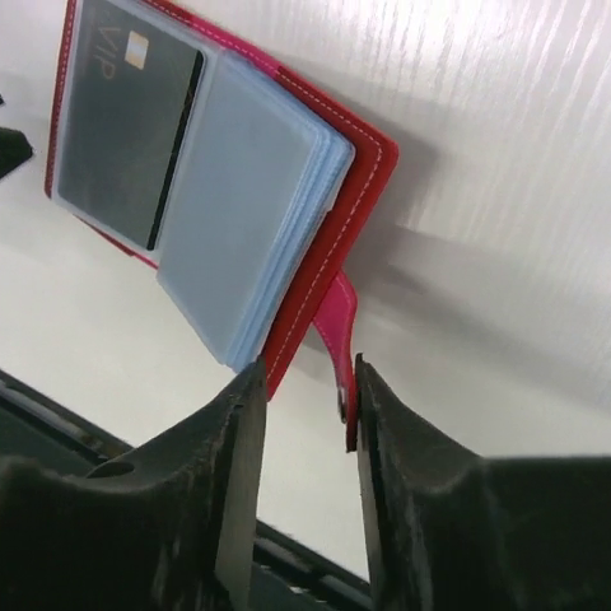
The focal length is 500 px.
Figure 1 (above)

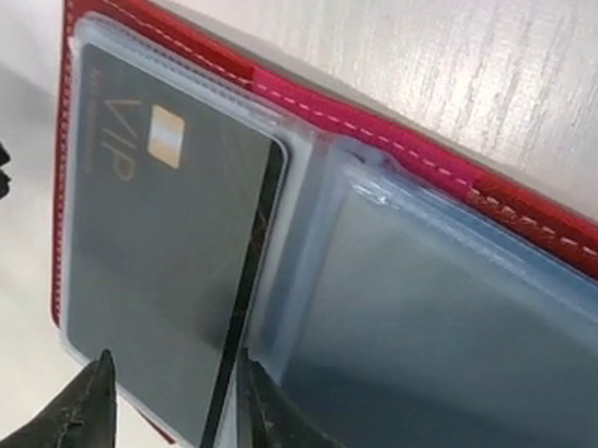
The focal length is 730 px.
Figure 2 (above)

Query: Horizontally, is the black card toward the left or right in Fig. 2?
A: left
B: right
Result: A
